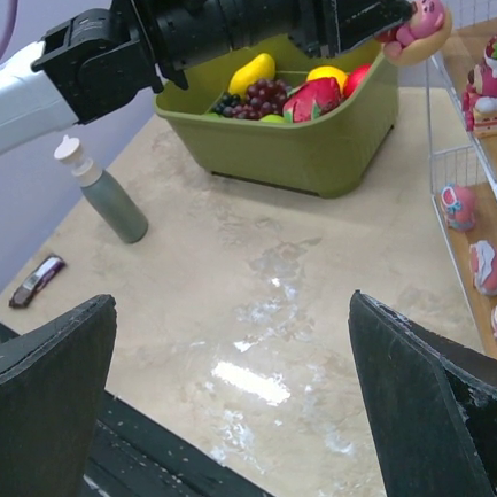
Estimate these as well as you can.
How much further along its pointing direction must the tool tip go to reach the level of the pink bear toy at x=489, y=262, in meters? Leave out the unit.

0.215

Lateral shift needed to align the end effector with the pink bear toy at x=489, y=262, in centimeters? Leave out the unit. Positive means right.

27.5

